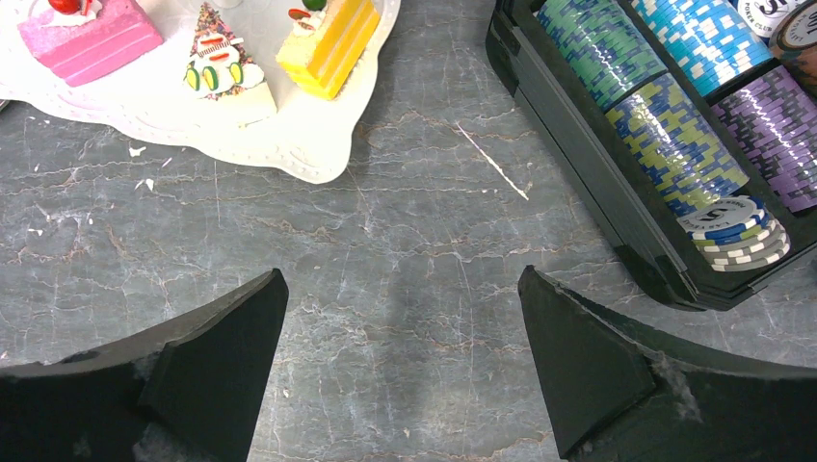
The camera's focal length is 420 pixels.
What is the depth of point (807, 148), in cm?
20.0
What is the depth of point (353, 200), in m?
0.26
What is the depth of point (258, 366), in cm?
12.2
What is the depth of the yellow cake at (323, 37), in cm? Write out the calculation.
Physical size: about 4.1 cm
Edges: (297, 22), (358, 57)
Size in pixels = sqrt((358 - 297)^2 + (57 - 22)^2) = 70 px
Distance = focal length * physical size / size in pixels = 420 * 4.1 / 70 = 24.6 cm
